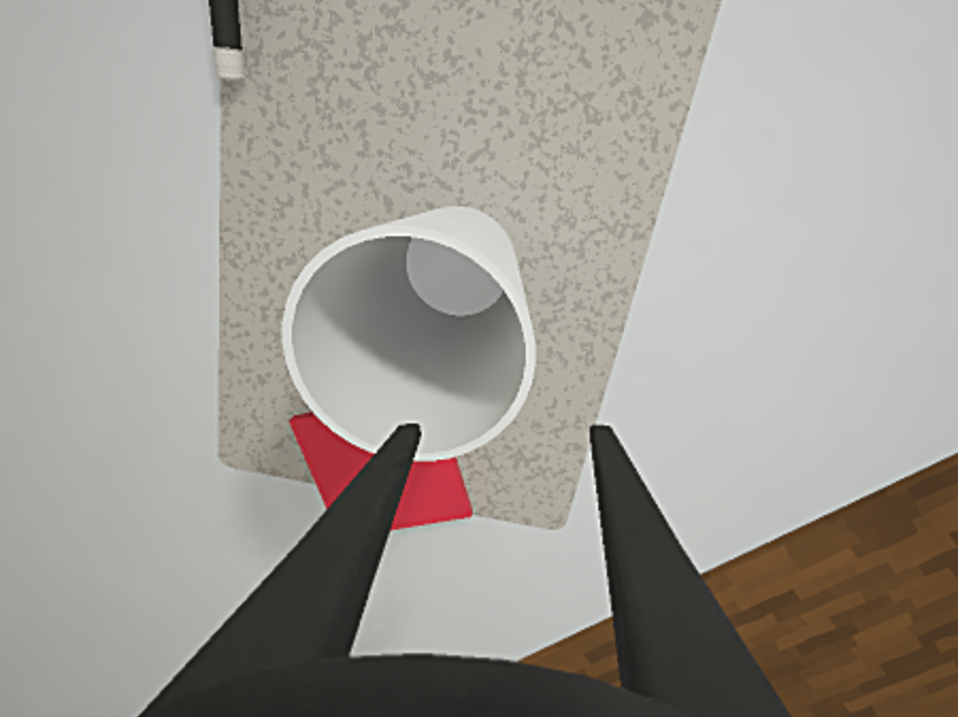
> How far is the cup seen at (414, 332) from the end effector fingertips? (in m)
0.120
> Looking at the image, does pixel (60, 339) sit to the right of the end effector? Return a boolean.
false
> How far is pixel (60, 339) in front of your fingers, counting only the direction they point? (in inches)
5.8
